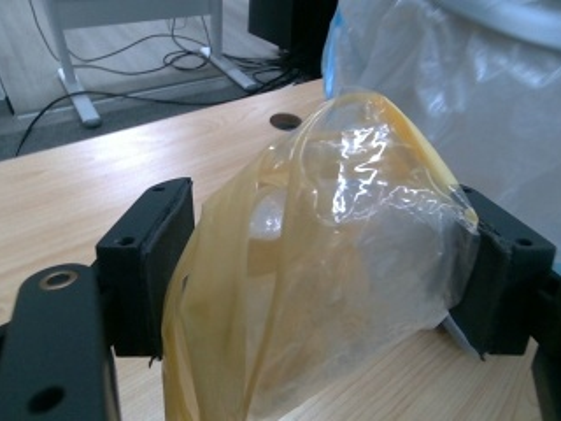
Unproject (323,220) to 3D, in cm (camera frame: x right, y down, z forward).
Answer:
(0.9, 0.2, 7.7)

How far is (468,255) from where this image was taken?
84 millimetres

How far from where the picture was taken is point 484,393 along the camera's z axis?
11.50 inches

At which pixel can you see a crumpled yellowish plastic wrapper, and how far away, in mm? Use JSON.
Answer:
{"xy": [325, 264], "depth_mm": 76}

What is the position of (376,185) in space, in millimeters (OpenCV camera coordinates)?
(21, -6, 83)

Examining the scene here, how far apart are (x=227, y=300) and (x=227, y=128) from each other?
46.4cm

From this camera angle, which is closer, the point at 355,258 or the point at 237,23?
the point at 355,258

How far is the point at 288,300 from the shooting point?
7.5 centimetres

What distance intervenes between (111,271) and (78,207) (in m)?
0.353

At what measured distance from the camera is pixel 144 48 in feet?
6.695

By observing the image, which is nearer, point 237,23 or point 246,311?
point 246,311

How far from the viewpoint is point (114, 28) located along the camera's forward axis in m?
2.154

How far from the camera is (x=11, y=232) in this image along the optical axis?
0.352m

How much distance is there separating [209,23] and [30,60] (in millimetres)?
892

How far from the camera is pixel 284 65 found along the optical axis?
206.4 centimetres

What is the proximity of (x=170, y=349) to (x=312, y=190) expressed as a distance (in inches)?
1.79

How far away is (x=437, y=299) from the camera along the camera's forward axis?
0.087m

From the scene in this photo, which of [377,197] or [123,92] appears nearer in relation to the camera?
[377,197]
